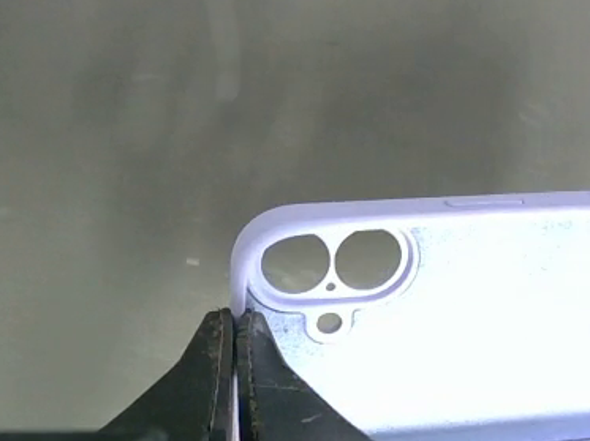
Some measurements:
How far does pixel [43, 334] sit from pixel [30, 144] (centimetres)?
6.5 centimetres
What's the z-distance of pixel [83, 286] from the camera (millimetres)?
203 millimetres
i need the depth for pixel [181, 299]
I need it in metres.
0.216 metres
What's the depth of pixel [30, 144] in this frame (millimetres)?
184 millimetres
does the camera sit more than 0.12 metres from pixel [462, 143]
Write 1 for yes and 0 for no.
1
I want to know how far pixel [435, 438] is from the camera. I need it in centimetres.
18.6 centimetres
